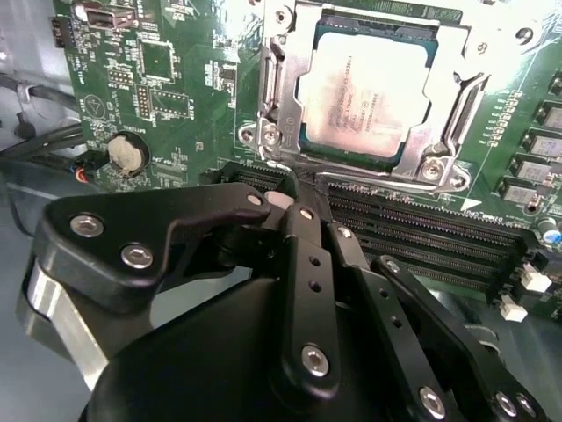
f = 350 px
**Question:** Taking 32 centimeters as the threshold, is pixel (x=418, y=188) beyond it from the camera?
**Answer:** No.

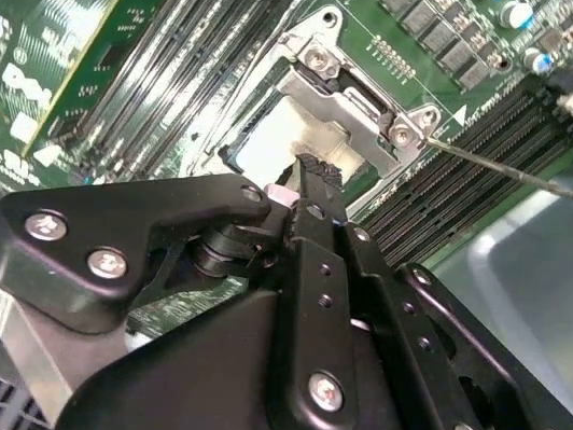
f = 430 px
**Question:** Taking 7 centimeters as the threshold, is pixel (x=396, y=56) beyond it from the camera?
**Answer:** Yes.

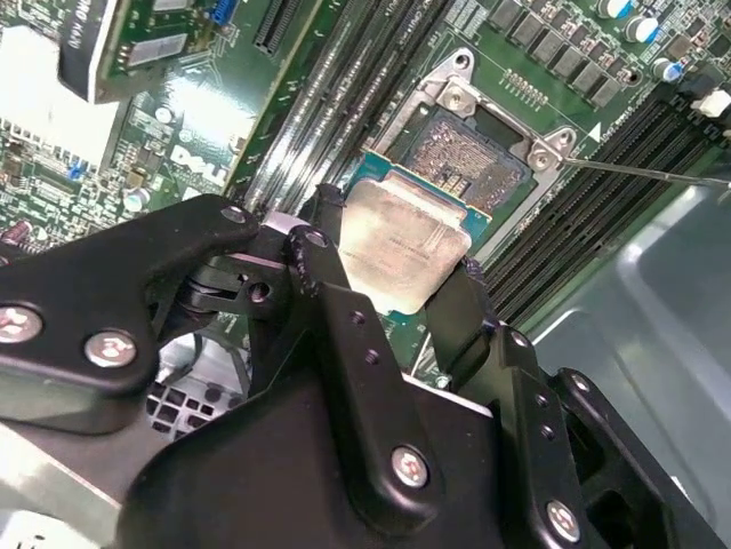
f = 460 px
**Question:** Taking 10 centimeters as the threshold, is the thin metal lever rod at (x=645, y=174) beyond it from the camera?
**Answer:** Yes.

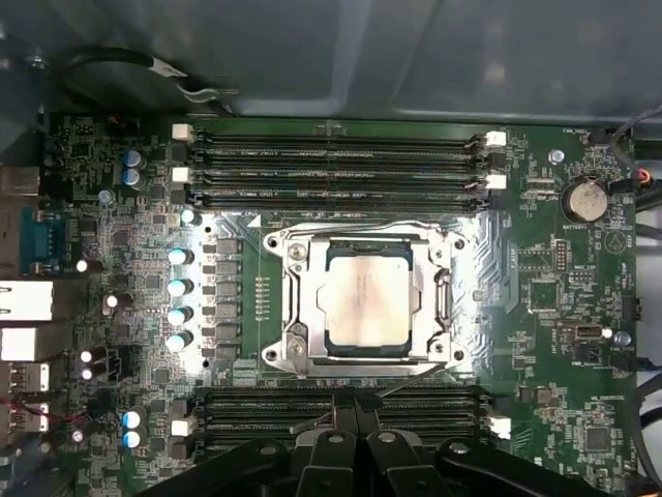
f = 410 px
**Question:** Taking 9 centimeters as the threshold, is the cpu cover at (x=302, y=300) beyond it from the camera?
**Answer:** Yes.

